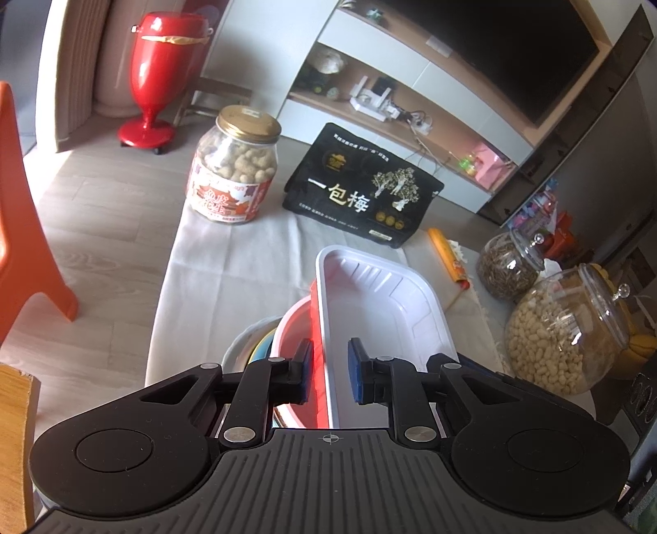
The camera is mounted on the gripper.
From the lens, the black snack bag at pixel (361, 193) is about 50.7 cm away.
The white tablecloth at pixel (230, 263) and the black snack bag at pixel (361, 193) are 25.0 cm apart.
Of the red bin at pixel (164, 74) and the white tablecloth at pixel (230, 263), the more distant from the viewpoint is the red bin.
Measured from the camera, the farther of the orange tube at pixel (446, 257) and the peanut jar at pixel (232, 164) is the orange tube.
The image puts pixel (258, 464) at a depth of 5.0 cm.
